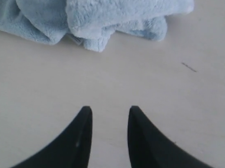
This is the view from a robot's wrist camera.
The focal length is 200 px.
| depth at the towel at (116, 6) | 163 millimeters |
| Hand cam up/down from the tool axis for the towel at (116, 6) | Up |
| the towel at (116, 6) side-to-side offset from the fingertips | Right 5 millimeters |
